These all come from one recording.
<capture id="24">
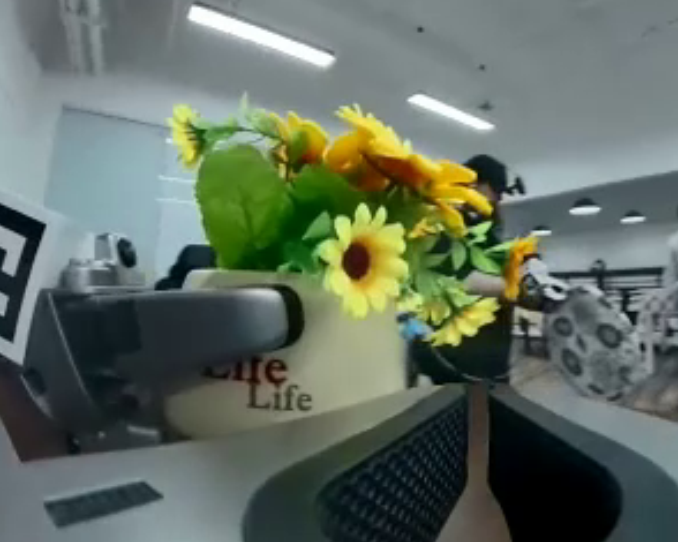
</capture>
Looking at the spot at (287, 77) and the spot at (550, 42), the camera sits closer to the spot at (550, 42).
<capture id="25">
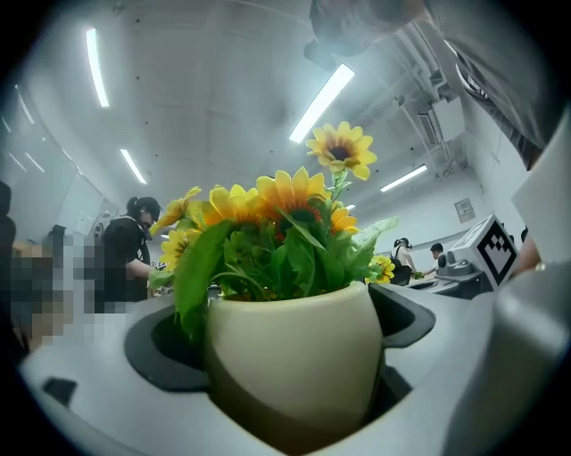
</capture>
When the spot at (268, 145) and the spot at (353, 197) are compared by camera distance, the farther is the spot at (353, 197).
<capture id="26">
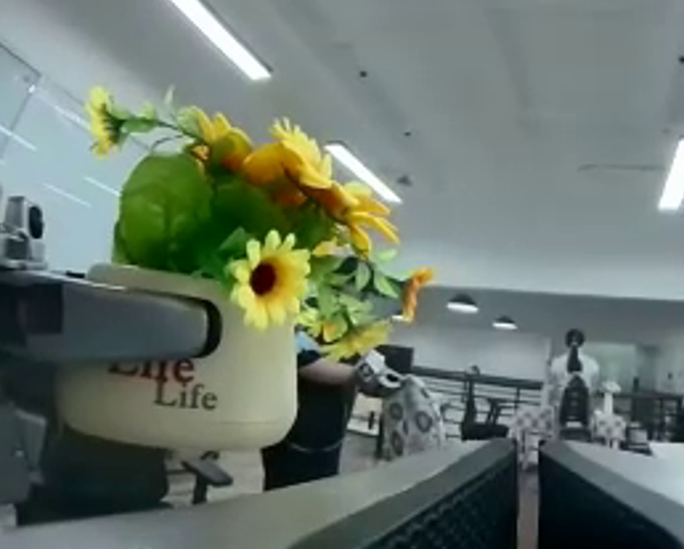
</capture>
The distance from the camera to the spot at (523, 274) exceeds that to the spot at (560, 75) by 5.9 ft.
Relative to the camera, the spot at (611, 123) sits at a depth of 9.7 ft.
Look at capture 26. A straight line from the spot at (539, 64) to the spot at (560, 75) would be 0.7 ft long.
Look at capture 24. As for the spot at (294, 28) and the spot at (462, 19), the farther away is the spot at (294, 28).
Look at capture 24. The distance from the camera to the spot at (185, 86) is 10.8 ft.
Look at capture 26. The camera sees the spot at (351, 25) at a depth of 10.2 ft.
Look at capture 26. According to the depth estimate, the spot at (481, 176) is 15.7 ft from the camera.
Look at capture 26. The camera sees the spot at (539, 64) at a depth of 8.9 ft.
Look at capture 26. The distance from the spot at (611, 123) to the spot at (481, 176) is 6.4 ft.
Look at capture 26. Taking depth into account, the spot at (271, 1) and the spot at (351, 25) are 2.2 ft apart.
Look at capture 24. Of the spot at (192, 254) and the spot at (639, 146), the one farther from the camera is the spot at (639, 146).
